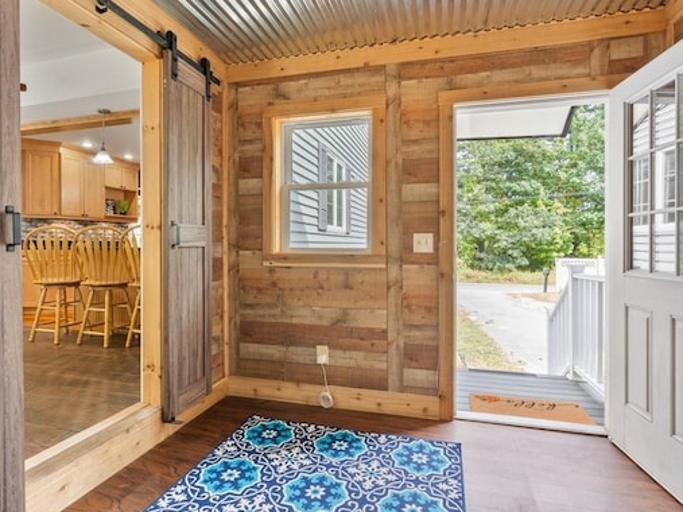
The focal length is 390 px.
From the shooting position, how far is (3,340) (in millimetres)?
1390

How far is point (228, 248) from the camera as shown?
3048 millimetres

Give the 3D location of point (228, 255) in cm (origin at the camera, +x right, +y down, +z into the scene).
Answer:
(-89, -1, 305)

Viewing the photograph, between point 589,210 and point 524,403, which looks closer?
point 524,403

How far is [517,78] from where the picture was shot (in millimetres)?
2540

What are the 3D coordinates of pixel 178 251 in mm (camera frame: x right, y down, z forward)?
(-1003, -29, 2368)

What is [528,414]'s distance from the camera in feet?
9.24

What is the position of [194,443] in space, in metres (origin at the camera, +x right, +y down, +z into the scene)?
(-0.87, 1.11, 2.28)

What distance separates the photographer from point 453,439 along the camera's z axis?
240cm

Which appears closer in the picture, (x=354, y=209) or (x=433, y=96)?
(x=433, y=96)

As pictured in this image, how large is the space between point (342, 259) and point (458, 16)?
1687 millimetres

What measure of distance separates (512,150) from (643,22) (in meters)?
7.30

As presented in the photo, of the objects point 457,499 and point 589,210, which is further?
point 589,210

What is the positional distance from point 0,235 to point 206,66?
178 centimetres

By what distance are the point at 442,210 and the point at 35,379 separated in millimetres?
3206

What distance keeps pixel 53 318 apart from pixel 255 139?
3993 mm

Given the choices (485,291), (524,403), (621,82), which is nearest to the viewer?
(621,82)

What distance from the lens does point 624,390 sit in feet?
7.45

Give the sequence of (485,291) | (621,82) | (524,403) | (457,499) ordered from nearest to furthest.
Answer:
(457,499), (621,82), (524,403), (485,291)

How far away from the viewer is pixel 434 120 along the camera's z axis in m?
2.66

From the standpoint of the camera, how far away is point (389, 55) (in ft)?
8.86

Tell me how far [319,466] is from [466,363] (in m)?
3.22

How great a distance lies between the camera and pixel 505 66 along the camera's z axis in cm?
255
